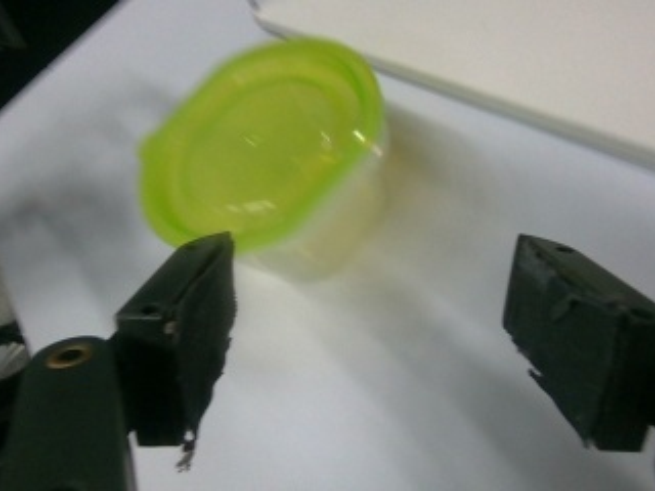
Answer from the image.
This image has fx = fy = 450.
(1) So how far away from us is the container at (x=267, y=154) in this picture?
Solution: It's roughly 175 millimeters from the lens.
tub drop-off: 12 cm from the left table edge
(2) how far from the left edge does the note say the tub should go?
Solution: It should go 12 cm from the left table edge.
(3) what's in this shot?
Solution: A blurry view of a small lidded tub on a pale surface, with two worn gripper fingers in front and a flat white object behind it.
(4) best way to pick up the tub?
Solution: Grip gently around its sides
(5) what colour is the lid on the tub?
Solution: Bright yellow-green
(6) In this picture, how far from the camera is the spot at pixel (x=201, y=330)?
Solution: Approximately 77 millimeters.
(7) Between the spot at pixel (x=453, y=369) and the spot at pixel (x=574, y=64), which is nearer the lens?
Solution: The spot at pixel (x=453, y=369), I think.
